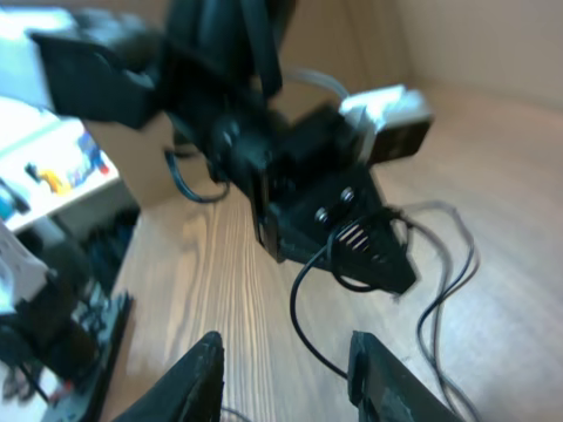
- Relative to the camera, is the spot at pixel x=173, y=231 nearer than the spot at pixel x=258, y=208?
- nope
- Using depth, how far is the spot at pixel x=535, y=155 from the spot at pixel x=169, y=341?
- 55.5 centimeters
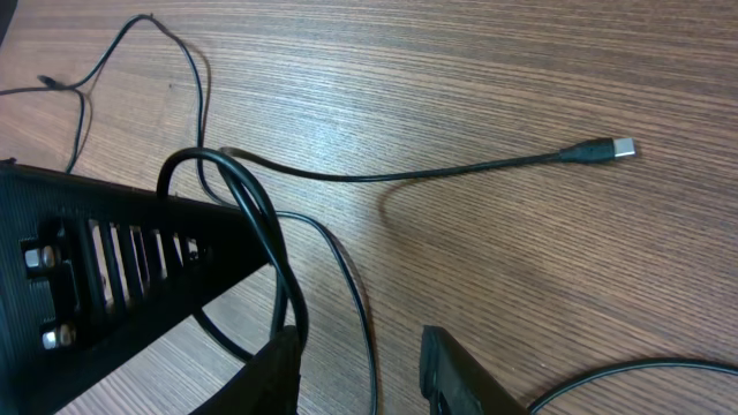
- Relative to the camera, is the spot at pixel x=624, y=240 nearer than the spot at pixel x=44, y=353?
- nope
- Using depth, how far is the spot at pixel x=435, y=174 from the spot at pixel x=620, y=363?
- 11.6 centimeters
